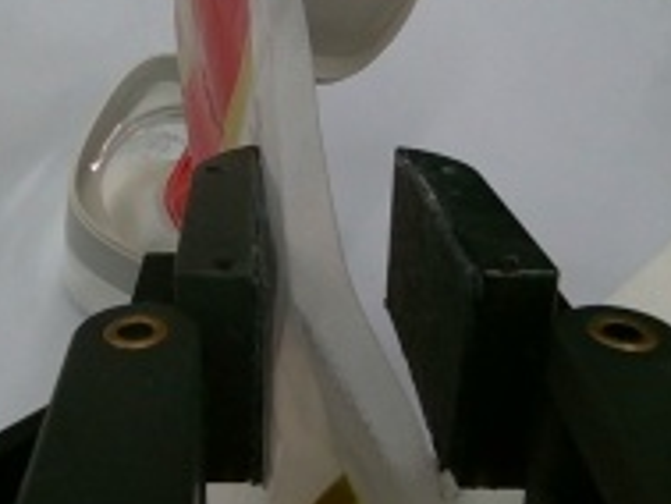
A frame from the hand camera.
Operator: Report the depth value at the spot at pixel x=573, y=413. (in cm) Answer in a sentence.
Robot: I'd estimate 7.3 cm.
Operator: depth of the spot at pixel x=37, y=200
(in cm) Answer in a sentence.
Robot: I'd say 32.0 cm.
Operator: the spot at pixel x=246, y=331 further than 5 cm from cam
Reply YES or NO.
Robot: YES.
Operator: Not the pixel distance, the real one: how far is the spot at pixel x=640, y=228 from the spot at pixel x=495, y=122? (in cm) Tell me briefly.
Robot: Roughly 9.4 cm in a straight line.
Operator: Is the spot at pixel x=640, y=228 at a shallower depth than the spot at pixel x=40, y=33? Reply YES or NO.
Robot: NO.
